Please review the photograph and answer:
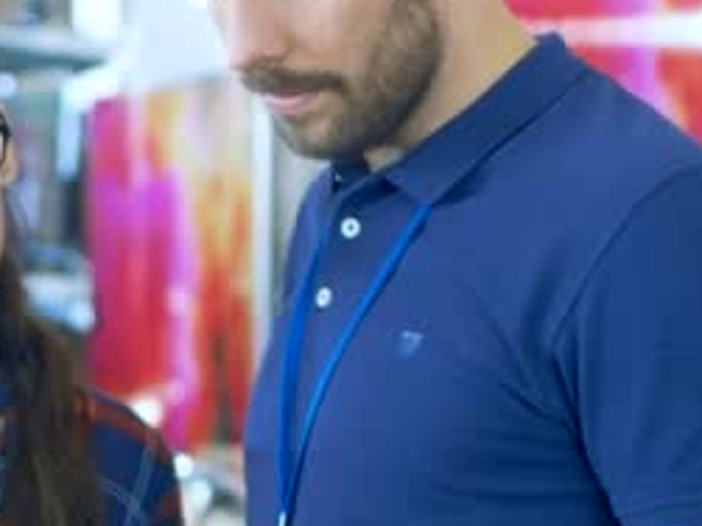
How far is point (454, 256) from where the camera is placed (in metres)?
1.42

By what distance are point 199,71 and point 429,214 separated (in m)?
2.58

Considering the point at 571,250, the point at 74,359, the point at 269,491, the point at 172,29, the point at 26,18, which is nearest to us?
the point at 571,250

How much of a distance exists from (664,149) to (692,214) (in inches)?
2.7

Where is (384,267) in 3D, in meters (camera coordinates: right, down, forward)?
(0.02, 0.00, 1.48)

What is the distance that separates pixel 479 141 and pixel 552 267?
0.53 feet

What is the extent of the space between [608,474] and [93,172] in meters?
3.58

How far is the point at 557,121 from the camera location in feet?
4.75

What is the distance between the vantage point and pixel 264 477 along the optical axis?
62.5 inches

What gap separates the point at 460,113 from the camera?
4.90 ft

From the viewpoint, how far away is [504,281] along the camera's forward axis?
1.37 metres

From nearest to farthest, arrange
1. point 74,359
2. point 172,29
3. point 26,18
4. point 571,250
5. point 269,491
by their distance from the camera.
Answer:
point 571,250, point 269,491, point 74,359, point 172,29, point 26,18

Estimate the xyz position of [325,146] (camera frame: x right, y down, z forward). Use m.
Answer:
(-0.02, -0.09, 1.48)

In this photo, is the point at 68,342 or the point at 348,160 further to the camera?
the point at 68,342

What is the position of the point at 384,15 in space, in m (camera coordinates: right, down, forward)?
(0.02, -0.18, 1.45)

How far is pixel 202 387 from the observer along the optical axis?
152 inches

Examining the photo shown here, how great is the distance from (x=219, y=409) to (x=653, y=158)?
97.7 inches

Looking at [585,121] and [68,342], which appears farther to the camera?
[68,342]

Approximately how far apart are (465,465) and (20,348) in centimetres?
68

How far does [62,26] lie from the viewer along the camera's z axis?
4956mm

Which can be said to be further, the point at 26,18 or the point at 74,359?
the point at 26,18

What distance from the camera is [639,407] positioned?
1.28m

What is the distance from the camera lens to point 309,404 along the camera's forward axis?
1509 millimetres
